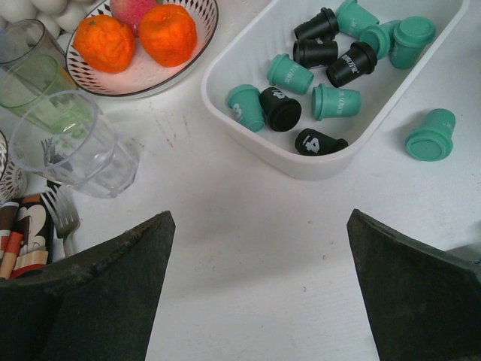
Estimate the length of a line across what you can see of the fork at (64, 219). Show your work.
Actual size ≈ 2.5 cm
Edges: (54, 224), (77, 215)
Apparent size = sqrt((77 - 54)^2 + (224 - 215)^2) = 25 px
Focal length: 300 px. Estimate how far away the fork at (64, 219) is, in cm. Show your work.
Distance = focal length * actual size / apparent size = 300 * 2.5 / 25 = 30.0 cm
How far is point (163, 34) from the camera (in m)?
0.328
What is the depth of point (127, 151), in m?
0.304
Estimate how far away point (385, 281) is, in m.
0.104
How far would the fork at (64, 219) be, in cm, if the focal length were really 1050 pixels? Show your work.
Distance = focal length * actual size / apparent size = 1050 * 2.5 / 25 = 105.0 cm
